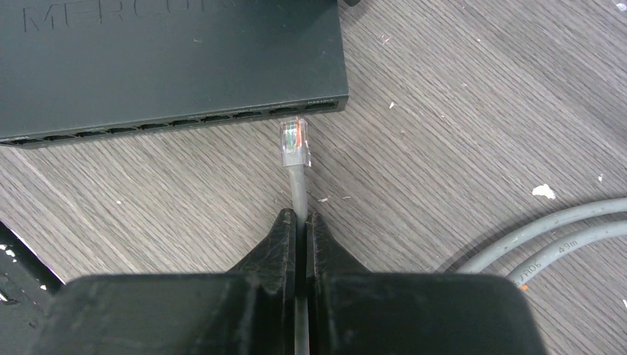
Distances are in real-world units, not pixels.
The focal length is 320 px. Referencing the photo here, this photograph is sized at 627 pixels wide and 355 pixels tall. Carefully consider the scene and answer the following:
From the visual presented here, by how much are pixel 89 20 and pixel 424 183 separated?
160mm

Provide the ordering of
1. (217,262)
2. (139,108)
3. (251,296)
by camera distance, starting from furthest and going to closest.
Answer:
(217,262) > (139,108) > (251,296)

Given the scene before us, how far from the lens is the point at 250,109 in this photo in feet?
0.42

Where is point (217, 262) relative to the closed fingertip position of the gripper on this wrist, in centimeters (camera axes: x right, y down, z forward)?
(-4.1, 2.1, 0.3)

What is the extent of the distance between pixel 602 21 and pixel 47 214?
287 mm

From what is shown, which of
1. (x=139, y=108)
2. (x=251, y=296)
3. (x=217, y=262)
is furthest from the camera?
(x=217, y=262)

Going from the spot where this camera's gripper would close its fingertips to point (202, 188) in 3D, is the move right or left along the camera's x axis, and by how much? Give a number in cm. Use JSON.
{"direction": "left", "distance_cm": 4.8}

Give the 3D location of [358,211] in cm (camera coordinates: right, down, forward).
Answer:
(2.3, 1.4, 15.2)

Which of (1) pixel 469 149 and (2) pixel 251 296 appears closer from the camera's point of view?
(2) pixel 251 296

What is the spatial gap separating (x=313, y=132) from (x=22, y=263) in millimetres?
155

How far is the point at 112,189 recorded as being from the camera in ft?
0.51

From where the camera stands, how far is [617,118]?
0.497 feet

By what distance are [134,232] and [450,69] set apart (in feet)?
0.57

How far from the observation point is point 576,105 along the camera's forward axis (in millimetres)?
152

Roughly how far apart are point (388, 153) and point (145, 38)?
116mm

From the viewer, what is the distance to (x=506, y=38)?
15.5 centimetres

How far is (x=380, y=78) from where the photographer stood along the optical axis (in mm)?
155

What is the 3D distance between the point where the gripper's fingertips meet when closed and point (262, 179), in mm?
28

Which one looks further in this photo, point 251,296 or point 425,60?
point 425,60

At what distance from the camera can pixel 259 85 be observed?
0.13 m

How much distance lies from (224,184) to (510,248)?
0.441 ft

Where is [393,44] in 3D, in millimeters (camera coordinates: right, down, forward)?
(41, -67, 156)

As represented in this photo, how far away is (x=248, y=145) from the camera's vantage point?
0.15 m

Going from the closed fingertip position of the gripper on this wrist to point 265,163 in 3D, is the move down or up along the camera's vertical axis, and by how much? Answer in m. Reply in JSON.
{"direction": "up", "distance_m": 0.027}

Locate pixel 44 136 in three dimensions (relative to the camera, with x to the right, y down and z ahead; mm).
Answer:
(-106, -18, 127)

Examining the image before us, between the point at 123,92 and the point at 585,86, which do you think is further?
the point at 585,86

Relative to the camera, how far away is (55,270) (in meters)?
0.15
